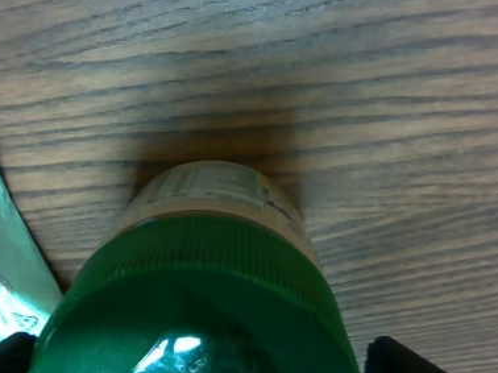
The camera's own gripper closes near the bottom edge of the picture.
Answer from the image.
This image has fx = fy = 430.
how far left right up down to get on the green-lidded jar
Left: 0.002 meters; up: 0.019 meters
